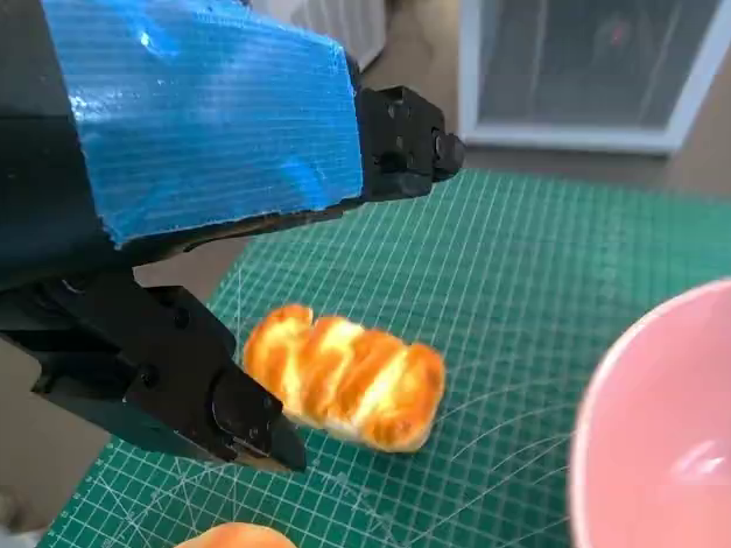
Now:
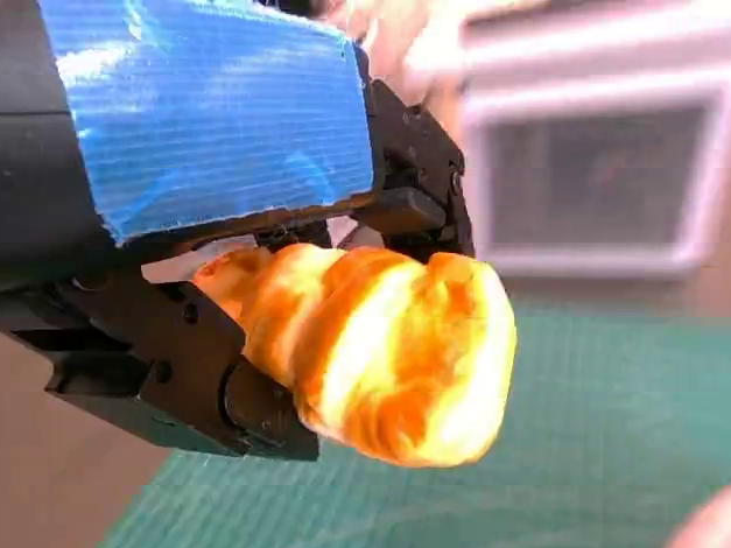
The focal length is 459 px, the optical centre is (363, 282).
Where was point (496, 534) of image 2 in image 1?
[474, 355]
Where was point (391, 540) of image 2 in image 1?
hidden
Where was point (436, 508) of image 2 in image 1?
[429, 338]
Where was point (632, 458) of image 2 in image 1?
[584, 304]
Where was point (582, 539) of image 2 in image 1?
[538, 358]
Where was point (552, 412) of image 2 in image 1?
[526, 268]
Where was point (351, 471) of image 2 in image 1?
[361, 311]
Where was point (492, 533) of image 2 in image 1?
[471, 354]
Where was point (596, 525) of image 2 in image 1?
[549, 349]
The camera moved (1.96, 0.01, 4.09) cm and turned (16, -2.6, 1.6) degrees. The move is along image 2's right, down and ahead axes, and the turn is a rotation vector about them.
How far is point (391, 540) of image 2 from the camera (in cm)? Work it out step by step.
In image 1: hidden, so can't triangulate
Estimated depth ≈ 21.0 cm
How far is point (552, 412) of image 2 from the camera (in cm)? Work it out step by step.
In image 1: (526, 268)
Lens distortion: small
Without the rotation = (526, 268) rotated by (-16, 2.6, -1.6) degrees = (557, 394)
Disparity in y = 394 - 412 = -18 px
Pixels from centre = 394 - 282 = 112 px
Depth = (focal length × move down - pixels from centre × move ahead) / disparity = (459 × 0.01 - 112 × 4.09) / (-18) = (4.59 - 458.08) / (-18) = -453.49 / (-18) = 25.2 cm
